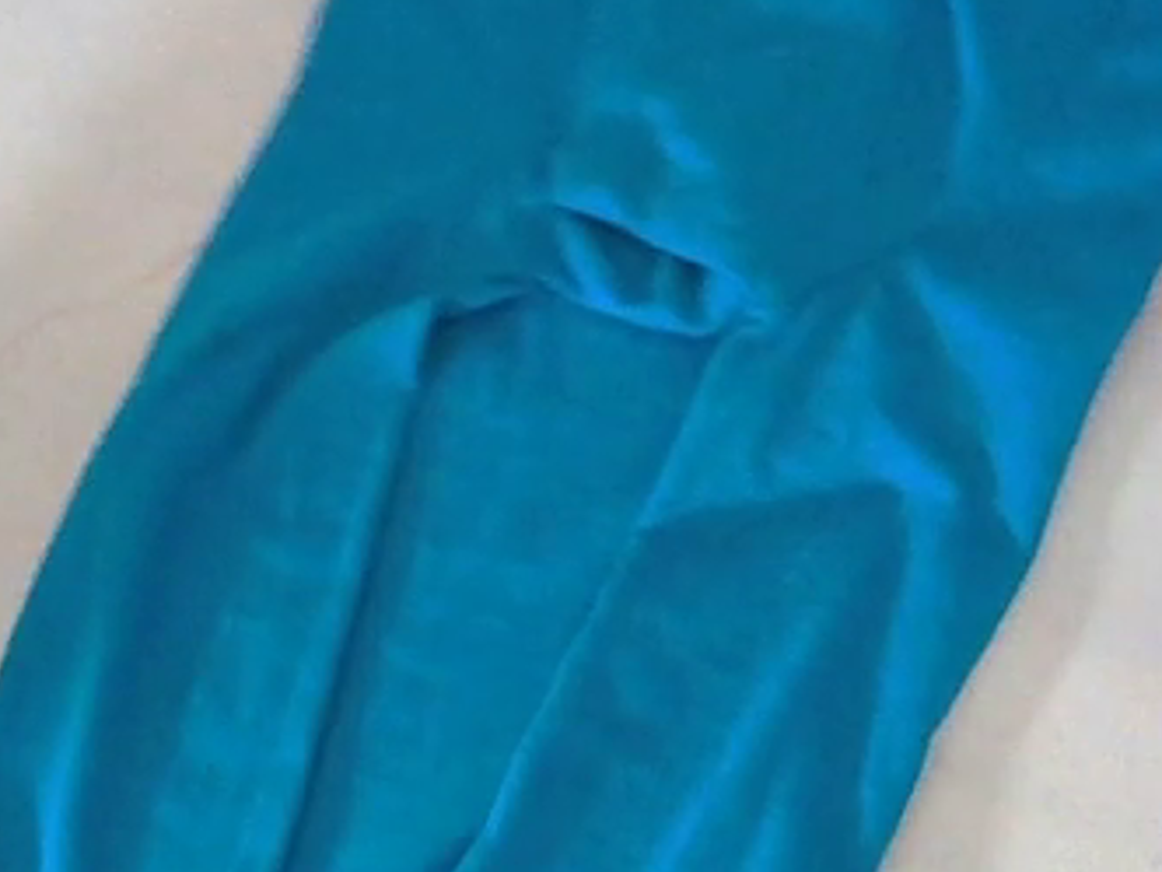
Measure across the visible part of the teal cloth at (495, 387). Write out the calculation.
True span ≈ 24.4 cm
Edges: (212, 248), (988, 630)
Apparent span = √((988 - 212)² + (630 - 248)²) = 865 px
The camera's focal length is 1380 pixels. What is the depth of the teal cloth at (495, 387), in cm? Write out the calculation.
Distance from the camera = focal length × true span / apparent span = 1380 × 24.4 / 865 = 38.9 cm
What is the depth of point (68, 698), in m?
0.386
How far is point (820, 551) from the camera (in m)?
0.343
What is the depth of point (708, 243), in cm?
36.2
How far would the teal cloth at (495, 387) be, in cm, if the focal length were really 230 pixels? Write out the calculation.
Distance from the camera = focal length × true span / apparent span = 230 × 24.4 / 865 = 6.5 cm
